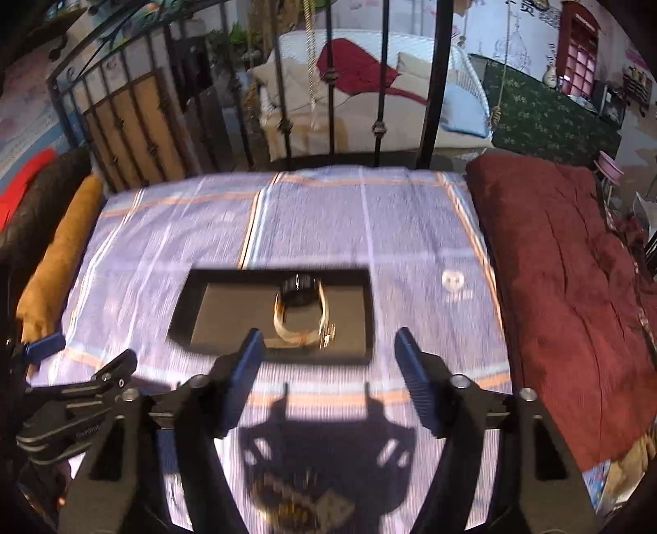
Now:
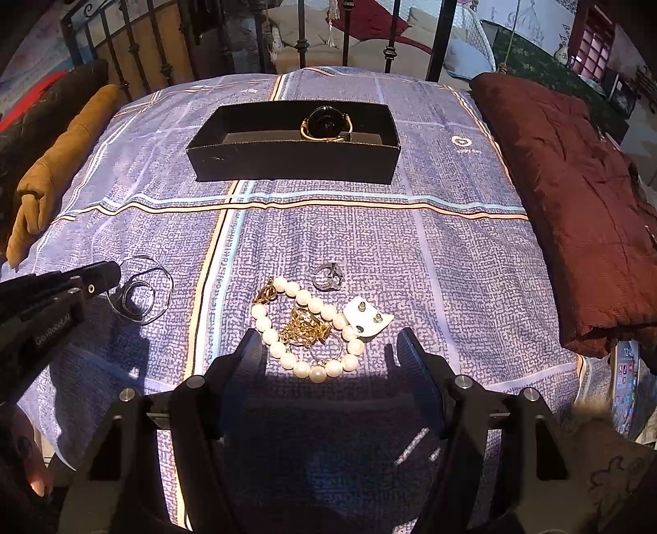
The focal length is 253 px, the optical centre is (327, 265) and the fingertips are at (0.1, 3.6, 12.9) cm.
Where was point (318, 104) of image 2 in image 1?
[291, 273]
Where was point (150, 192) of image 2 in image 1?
[143, 363]
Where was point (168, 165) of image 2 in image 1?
[154, 325]
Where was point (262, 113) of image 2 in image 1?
[233, 282]
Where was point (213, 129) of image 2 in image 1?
[187, 312]
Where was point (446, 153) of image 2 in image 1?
[433, 306]
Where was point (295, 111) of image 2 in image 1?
[267, 283]
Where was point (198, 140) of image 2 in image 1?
[175, 323]
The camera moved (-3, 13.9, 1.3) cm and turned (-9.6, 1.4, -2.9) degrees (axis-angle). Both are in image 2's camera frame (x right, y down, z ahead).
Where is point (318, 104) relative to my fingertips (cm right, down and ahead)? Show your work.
Match in image 1: (291, 273)
Lens distortion: too large to triangulate
Depth by eye: about 23.7 cm
Right of the camera: about -0.9 cm
Down from the camera: about -17.6 cm
From the fingertips = (right, down, depth) - fingertips = (-0.9, -17.6, 23.7) - (0.1, 3.6, 12.9) = (-1.0, -21.2, 10.8) cm
If I closed now, would that point be between the fingertips? no
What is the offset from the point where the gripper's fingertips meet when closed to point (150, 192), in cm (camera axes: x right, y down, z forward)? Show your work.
Match in image 1: (143, 363)
Lens distortion: too large to triangulate
Depth by eye: about 21.3 cm
Right of the camera: about -18.8 cm
Down from the camera: about -7.8 cm
From the fingertips = (right, down, depth) - fingertips = (-18.8, -7.8, 21.3) - (0.1, 3.6, 12.9) = (-18.9, -11.4, 8.4) cm
If I closed now, would that point be between the fingertips? no
